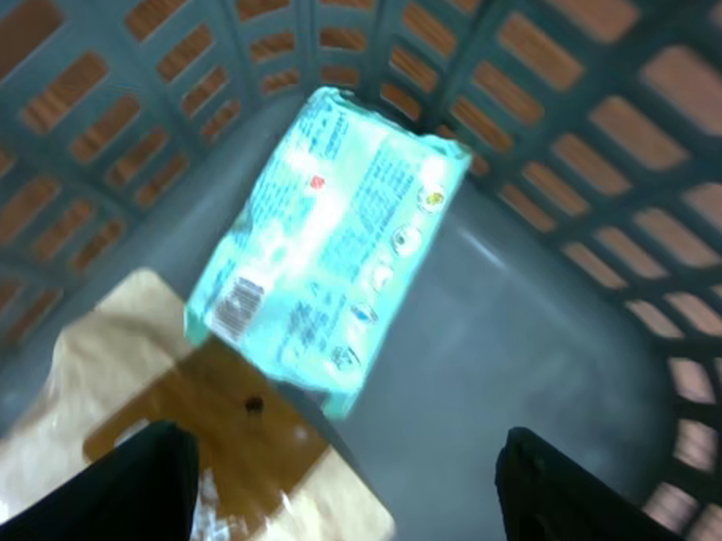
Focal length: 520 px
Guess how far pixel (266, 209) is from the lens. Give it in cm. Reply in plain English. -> About 20.5cm from the camera.
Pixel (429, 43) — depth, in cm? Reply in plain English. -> About 17.2cm from the camera.
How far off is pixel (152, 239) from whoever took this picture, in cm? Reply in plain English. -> The depth is 21.6cm.
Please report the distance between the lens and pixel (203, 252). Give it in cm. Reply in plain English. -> 22.3cm, roughly.
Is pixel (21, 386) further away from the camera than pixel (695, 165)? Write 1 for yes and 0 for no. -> 1
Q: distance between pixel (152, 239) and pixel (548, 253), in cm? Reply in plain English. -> Best guess: 16.9cm.
